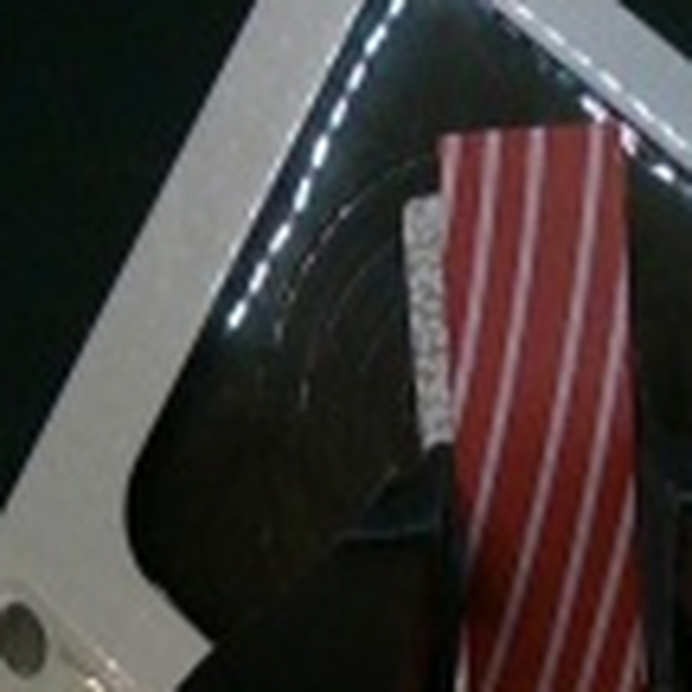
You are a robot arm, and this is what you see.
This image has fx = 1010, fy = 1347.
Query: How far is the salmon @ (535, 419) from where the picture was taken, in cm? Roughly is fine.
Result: It's about 13 cm away.
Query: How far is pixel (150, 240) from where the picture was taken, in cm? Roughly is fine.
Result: It's about 22 cm away.
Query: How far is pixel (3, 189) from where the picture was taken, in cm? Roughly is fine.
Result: It's about 26 cm away.
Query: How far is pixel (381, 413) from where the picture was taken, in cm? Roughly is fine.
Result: It's about 21 cm away.
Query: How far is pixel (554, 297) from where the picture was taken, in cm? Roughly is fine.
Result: It's about 13 cm away.
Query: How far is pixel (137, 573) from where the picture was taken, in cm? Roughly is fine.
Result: It's about 21 cm away.
